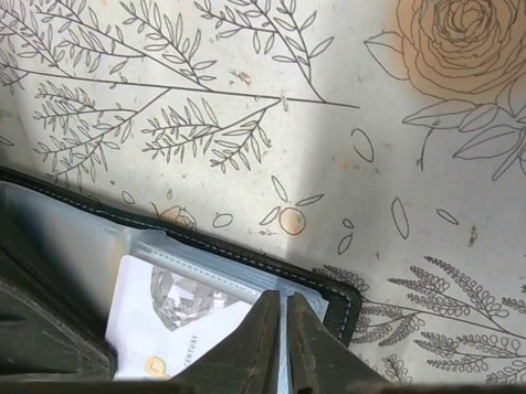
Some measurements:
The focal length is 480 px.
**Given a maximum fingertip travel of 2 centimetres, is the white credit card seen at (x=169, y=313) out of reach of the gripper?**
Yes.

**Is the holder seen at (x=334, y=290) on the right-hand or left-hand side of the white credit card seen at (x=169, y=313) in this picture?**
Right.

